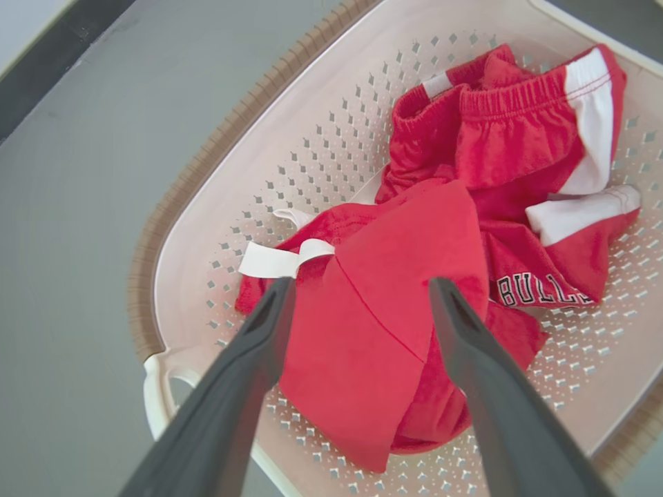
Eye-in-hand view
### Could you check if the spot at (x=313, y=34) is closer to the camera than 150 mm? Answer yes or no.
No

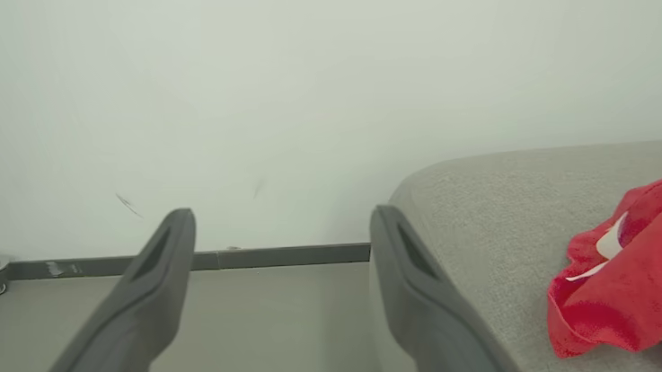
### Could you check if the spot at (x=157, y=13) is closer to the camera than 300 mm? Answer yes or no.
No

